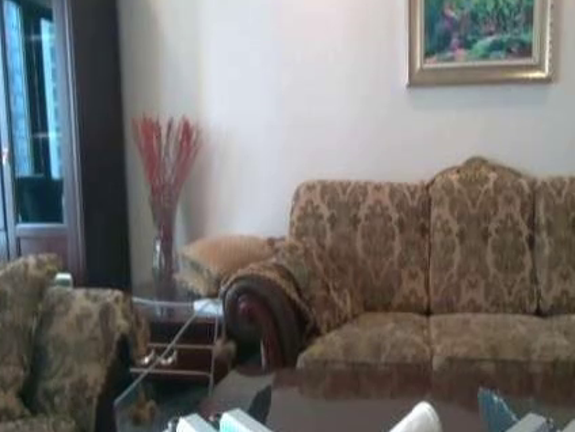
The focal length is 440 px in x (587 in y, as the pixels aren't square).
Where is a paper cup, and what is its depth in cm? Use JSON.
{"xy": [417, 427], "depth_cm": 83.5}
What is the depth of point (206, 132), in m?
2.74
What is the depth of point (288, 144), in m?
2.68
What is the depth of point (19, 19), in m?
2.46
